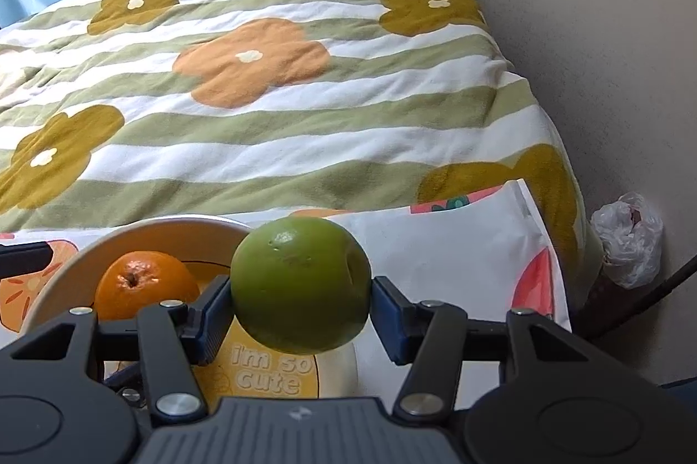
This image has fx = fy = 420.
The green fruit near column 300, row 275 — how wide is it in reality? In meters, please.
roughly 0.043 m
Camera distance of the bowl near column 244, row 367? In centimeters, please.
21.5 cm.
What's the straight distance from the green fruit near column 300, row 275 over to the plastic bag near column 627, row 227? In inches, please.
approx 26.8 in
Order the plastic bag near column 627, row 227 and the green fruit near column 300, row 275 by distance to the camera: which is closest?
Going with the green fruit.
